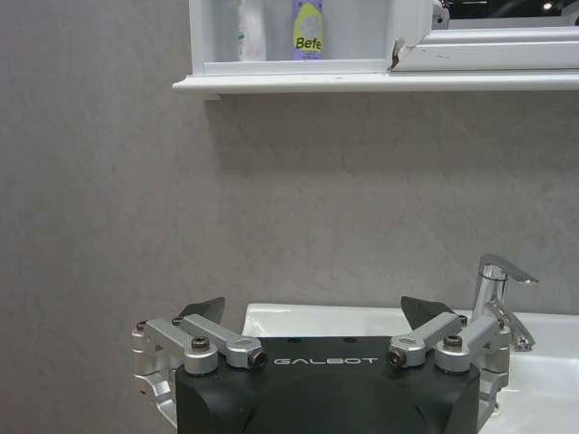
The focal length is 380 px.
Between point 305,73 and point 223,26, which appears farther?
point 223,26

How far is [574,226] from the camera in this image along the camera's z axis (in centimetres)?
61.3

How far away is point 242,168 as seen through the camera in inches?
25.71

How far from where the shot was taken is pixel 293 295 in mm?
692

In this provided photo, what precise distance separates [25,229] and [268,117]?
52.5cm

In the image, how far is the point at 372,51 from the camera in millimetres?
592

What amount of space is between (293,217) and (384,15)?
13.97 inches

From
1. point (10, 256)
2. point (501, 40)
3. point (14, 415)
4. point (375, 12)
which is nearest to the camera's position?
point (501, 40)

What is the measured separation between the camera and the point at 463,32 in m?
0.475

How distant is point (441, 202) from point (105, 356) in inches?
28.41

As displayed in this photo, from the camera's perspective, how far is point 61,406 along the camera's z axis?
2.670 ft

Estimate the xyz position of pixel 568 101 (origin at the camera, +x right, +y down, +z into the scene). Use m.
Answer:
(0.435, -0.181, 0.574)

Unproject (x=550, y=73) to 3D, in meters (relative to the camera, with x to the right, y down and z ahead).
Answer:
(0.331, -0.182, 0.467)

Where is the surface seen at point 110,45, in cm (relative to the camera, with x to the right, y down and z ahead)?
(-30.5, -29.3, 63.9)

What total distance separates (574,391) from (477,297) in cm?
19.6

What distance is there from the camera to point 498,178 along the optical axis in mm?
609

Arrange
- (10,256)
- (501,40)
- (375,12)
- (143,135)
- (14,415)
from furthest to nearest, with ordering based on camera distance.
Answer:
(14,415)
(10,256)
(143,135)
(375,12)
(501,40)

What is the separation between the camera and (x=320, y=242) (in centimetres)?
66.5

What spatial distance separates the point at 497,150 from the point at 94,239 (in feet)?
2.404

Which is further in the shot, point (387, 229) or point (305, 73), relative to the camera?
point (387, 229)

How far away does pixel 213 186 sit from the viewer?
0.666 meters

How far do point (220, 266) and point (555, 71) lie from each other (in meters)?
0.588

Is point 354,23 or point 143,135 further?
point 143,135
